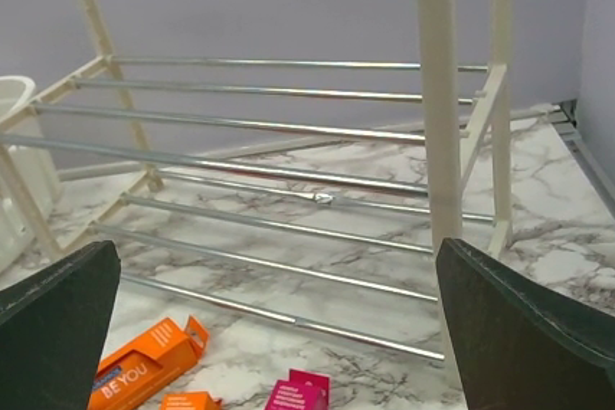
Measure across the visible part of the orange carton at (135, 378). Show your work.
True size ≈ 4.9 cm
Edge pixels: (117, 352), (149, 398)
Size in pixels = √((149 − 117)² + (398 − 352)²) = 56 px
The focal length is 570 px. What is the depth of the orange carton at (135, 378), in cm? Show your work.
Distance from the camera = focal length × true size ÷ size in pixels = 570 × 4.9 ÷ 56 = 49.9 cm
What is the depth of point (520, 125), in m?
0.735
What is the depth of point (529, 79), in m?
0.763
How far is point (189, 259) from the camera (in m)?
0.634
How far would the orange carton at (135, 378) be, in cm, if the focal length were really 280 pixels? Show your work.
Distance from the camera = focal length × true size ÷ size in pixels = 280 × 4.9 ÷ 56 = 24.5 cm
